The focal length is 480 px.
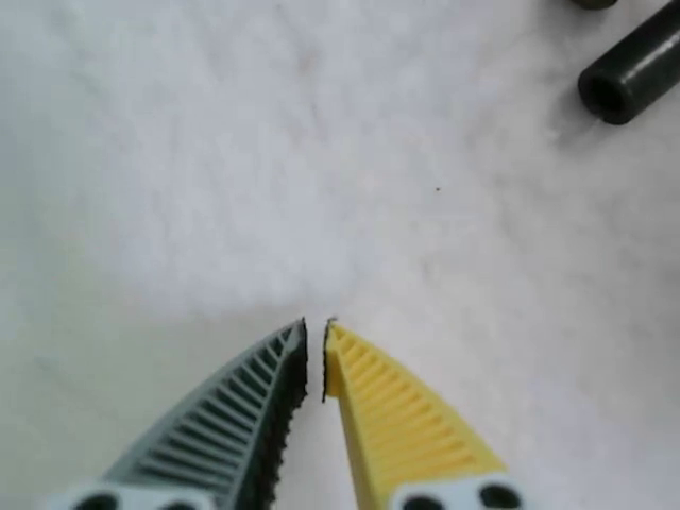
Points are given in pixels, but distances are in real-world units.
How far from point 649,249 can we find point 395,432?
105mm

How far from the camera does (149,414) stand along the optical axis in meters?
0.158

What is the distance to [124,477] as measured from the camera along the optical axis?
0.083 meters

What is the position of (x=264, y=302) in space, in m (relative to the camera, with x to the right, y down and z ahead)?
(-0.026, 0.015, 0.157)

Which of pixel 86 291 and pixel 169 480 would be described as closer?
pixel 169 480

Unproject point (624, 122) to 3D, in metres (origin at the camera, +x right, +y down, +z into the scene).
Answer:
(0.084, -0.040, 0.144)

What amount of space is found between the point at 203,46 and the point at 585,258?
14.2 cm

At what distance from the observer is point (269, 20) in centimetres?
16.1

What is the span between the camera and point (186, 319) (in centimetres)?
15.9

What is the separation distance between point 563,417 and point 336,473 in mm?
72

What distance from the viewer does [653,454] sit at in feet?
0.476

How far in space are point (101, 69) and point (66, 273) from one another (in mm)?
71

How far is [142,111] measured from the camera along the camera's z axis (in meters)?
0.163

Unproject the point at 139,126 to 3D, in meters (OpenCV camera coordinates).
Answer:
(-0.069, -0.044, 0.163)

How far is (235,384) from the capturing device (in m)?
0.106

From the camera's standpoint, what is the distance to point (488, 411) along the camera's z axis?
14.9 cm

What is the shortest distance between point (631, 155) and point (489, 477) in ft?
0.375

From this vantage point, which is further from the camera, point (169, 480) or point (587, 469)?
point (587, 469)

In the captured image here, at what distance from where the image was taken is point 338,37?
0.520ft

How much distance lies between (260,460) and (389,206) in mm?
89
